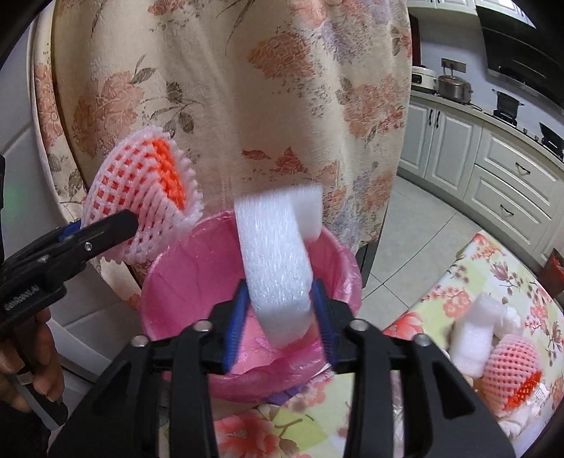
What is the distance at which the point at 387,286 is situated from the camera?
0.94 metres

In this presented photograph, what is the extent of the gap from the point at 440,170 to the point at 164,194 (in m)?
1.80

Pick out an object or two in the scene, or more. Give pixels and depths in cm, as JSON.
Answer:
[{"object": "bin", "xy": [176, 274], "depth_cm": 27.5}, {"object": "white foam block", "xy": [278, 260], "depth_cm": 11.4}, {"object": "flowered curtain", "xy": [246, 105], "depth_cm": 25.4}, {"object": "floral table", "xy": [458, 282], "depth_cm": 24.7}]

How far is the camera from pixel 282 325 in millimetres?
107

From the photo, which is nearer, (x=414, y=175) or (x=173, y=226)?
(x=173, y=226)

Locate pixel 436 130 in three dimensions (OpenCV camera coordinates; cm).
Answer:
(114.2, -74.5, 115.7)

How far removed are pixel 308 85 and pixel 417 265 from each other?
3.627 feet

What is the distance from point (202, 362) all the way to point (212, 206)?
0.28 meters

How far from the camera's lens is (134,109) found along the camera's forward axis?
17.0 centimetres

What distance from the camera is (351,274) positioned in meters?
0.20

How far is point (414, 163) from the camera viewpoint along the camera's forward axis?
149.3cm

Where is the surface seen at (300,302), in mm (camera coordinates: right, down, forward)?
(10, 34, 101)

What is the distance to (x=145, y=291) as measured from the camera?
8.17 inches

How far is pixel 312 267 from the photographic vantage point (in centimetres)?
31.7

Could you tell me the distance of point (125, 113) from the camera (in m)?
0.16

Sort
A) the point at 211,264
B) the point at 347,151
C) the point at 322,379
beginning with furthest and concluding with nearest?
the point at 347,151, the point at 211,264, the point at 322,379

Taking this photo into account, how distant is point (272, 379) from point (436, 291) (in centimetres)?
25.9

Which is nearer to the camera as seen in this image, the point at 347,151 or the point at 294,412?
the point at 294,412
